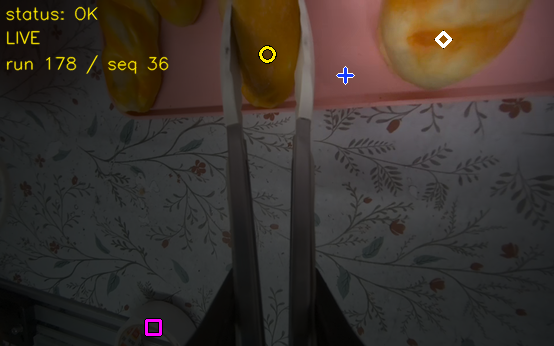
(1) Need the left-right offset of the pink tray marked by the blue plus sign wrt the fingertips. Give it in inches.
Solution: 2.3in to the right.
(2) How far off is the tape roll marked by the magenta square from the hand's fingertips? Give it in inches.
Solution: 7.5in.
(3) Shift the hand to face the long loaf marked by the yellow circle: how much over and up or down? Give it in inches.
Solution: 0.1in to the left, 3.6in up.
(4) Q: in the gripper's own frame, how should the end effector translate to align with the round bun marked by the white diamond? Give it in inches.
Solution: 3.8in to the right, 3.9in up.
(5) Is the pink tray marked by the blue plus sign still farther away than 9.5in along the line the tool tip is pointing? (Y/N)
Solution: N.
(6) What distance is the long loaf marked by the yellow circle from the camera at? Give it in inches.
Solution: 4.1in.
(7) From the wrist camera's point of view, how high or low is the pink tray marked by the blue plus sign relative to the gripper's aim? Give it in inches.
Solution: 3.2in up.
